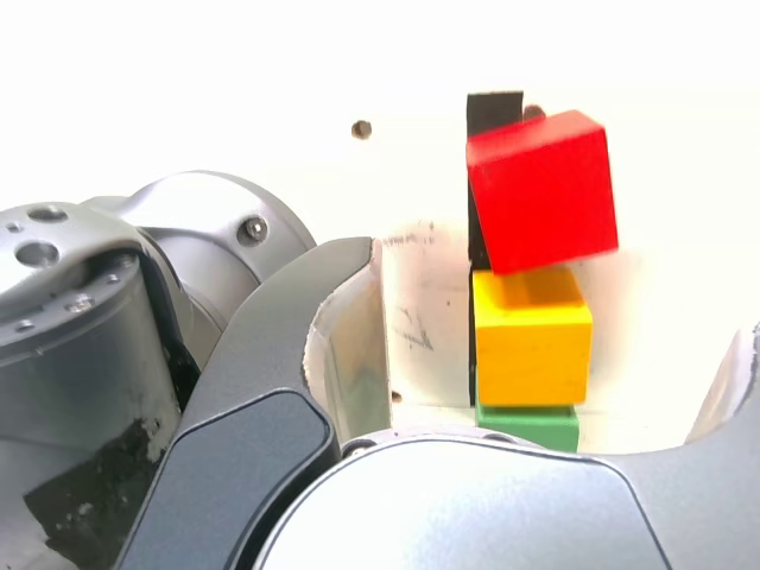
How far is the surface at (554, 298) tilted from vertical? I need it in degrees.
7°.
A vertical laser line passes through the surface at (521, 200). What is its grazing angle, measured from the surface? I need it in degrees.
89°.
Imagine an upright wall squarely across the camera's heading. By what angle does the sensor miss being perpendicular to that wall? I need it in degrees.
29°.
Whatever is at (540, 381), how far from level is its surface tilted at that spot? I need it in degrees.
1°.
